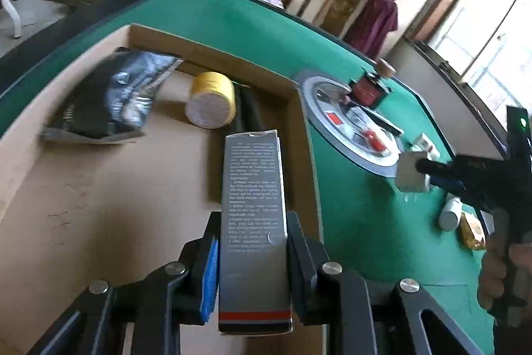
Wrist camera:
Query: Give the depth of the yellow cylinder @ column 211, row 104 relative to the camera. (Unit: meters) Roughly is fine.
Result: Approximately 0.21 m.
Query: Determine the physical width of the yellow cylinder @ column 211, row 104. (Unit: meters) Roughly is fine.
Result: I'd say 0.04 m.
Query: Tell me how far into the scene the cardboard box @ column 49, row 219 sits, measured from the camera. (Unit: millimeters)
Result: Maybe 119 mm.
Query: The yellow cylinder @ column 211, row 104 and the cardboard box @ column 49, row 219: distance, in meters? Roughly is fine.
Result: About 0.15 m, straight-line.
